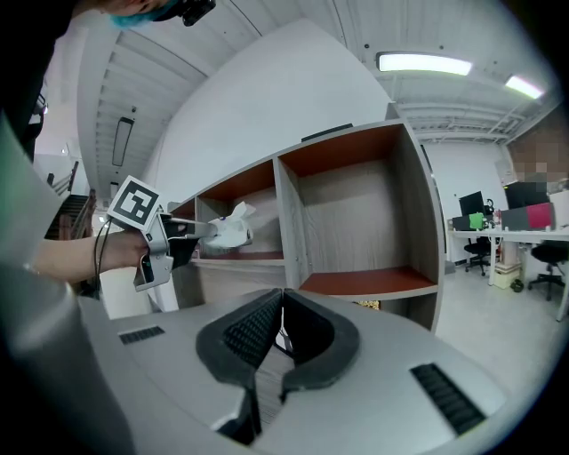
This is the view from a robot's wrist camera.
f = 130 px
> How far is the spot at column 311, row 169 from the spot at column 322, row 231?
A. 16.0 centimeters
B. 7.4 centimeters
A.
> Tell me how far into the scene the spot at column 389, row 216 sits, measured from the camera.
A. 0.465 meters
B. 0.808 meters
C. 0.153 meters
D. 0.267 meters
D.
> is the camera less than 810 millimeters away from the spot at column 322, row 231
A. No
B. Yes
B.
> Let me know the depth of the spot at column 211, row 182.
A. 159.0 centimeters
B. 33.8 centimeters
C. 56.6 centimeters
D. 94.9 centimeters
C.
